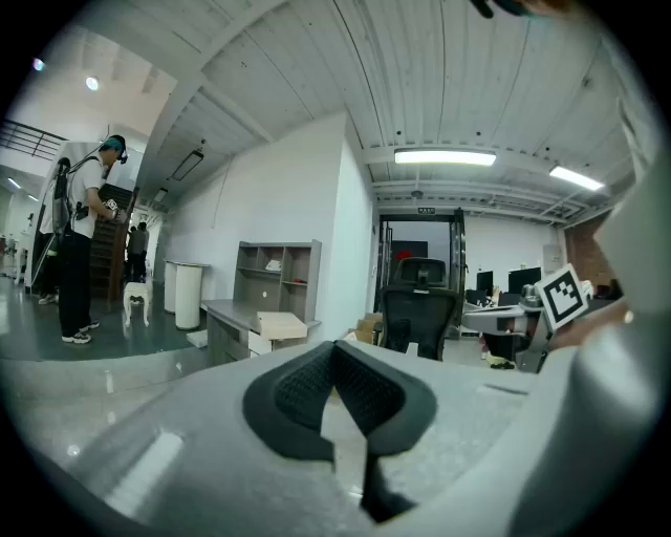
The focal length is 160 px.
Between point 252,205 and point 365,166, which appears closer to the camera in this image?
point 252,205

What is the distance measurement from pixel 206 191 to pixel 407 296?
135.91 inches

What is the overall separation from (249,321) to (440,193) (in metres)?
3.794

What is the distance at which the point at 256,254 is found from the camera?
1496mm

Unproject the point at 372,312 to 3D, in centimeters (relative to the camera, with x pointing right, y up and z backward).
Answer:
(82.1, -105.3, -343.2)

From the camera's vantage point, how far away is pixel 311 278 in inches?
44.19

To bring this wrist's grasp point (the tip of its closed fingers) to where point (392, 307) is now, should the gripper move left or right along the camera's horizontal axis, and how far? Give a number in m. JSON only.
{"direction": "right", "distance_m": 0.383}

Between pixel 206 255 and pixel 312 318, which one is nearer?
pixel 312 318

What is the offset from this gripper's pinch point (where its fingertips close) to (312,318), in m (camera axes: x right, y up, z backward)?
(-0.184, -0.350, -1.052)

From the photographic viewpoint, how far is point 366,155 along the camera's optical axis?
6.387ft

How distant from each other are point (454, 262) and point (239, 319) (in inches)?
148.64

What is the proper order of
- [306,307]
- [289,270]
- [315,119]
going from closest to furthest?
[306,307] < [289,270] < [315,119]

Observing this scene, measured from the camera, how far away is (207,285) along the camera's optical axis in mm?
1850

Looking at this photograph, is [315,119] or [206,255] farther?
[206,255]

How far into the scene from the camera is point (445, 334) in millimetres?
917

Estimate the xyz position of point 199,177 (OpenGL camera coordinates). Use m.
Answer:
(-2.853, 1.834, -2.454)

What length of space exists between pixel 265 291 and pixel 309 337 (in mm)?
599

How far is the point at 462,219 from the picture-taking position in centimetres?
257.9

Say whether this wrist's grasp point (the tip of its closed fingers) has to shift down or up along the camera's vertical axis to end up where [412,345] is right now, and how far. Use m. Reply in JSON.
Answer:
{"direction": "down", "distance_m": 0.486}

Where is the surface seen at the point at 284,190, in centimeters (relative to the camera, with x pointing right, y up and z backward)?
(-50.9, 74.2, -144.4)

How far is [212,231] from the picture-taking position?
192.7 centimetres

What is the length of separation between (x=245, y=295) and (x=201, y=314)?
89.2cm

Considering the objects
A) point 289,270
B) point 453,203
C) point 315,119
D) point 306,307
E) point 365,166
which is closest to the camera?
point 306,307

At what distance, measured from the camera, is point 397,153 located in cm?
146.1

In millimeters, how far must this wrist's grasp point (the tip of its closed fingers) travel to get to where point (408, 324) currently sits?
1102

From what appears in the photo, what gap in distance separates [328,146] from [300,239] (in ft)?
3.162

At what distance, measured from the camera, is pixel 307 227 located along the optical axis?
1.294 meters
